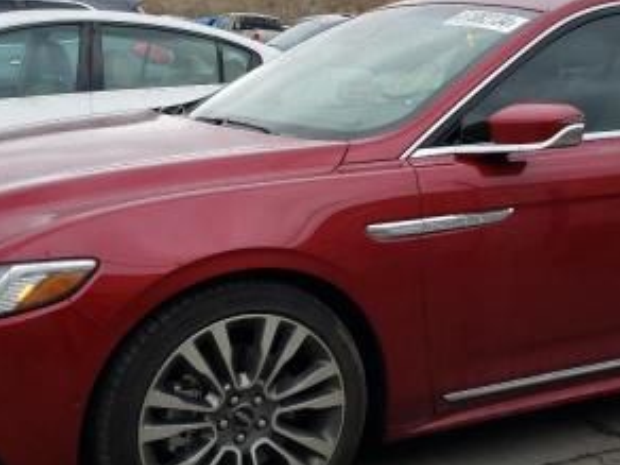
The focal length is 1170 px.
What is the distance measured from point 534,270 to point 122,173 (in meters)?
1.28

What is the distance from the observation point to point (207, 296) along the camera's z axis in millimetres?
3175

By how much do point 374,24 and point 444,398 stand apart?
5.19ft

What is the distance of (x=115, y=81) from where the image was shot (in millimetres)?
7291

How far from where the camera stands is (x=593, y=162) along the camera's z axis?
12.2 feet

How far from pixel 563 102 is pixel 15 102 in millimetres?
4101

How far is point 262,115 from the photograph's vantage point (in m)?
4.05

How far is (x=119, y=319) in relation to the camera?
10.0 ft

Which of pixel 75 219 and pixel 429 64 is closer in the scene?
pixel 75 219

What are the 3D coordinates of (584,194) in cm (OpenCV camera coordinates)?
(88, -12, 368)

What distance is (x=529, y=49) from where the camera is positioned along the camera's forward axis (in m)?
3.75

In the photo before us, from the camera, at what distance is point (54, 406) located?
3047 mm

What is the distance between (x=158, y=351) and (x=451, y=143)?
43.6 inches

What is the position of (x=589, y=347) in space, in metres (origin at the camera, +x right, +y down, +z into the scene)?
(0.92, 0.38, 3.80)

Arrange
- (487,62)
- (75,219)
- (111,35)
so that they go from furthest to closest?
1. (111,35)
2. (487,62)
3. (75,219)

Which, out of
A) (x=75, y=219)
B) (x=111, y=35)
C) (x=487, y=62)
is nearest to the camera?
(x=75, y=219)

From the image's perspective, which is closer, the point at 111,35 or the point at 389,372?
the point at 389,372

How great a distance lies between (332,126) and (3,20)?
397cm

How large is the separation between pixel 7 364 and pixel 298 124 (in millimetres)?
1307

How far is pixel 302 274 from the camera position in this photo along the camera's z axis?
10.8 feet

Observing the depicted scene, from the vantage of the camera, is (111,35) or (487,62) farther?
(111,35)

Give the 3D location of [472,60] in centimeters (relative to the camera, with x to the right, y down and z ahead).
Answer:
(52, -55, 374)

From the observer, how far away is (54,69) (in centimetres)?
722
